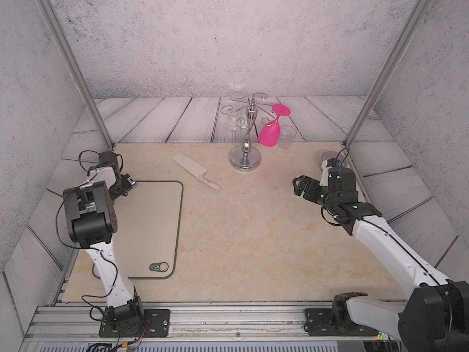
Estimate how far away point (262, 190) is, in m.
1.064
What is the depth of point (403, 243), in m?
0.501
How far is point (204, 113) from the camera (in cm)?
113.5
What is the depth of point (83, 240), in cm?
56.4
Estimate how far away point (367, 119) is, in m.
1.124
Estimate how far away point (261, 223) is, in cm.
95.9
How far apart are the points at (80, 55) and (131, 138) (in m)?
0.433
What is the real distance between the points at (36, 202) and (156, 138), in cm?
60.5
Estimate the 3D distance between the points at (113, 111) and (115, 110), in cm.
1.0
